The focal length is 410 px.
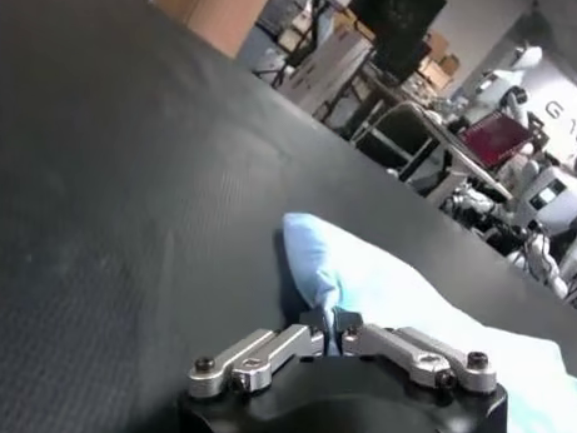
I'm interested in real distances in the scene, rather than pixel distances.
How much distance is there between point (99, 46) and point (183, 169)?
136 mm

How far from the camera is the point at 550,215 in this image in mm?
1823

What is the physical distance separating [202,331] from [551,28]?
7.759 metres

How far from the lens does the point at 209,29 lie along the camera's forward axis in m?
1.535

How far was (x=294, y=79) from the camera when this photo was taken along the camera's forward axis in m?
2.935

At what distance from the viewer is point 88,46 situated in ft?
1.019

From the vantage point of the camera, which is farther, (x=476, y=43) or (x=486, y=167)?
(x=476, y=43)

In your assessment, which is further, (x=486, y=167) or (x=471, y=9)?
(x=471, y=9)

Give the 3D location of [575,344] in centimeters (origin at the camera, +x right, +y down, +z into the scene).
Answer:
(40.2, 17.9, 54.6)

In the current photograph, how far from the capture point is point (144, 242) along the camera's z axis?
20.2cm

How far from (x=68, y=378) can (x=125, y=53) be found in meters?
0.283

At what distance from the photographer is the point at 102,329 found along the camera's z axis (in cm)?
15.6

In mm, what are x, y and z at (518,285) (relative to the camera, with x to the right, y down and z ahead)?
(339, 102, 582)

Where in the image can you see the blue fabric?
(413, 302)

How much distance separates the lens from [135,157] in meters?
0.248

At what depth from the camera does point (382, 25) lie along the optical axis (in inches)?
80.56

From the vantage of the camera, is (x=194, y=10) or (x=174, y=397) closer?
(x=174, y=397)

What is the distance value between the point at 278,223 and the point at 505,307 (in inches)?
13.26
